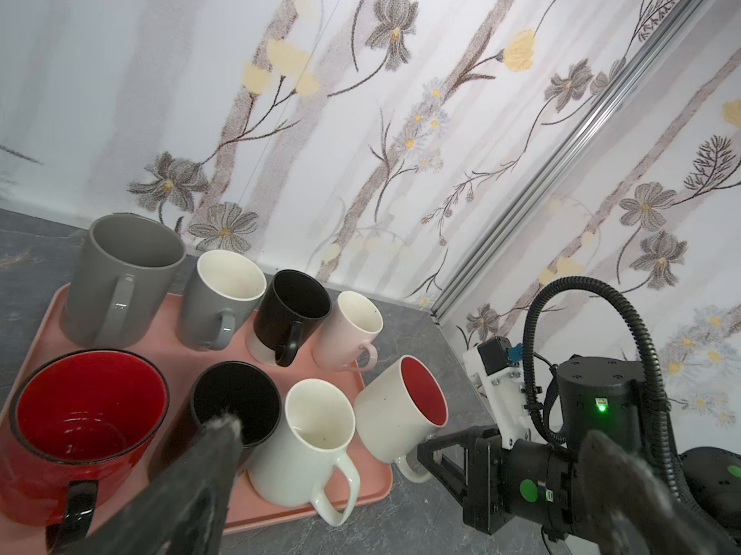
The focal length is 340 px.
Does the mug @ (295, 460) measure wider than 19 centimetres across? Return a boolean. false
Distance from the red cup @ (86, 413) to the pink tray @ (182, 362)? 11.2 centimetres
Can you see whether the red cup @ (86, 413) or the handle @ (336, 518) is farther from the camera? the handle
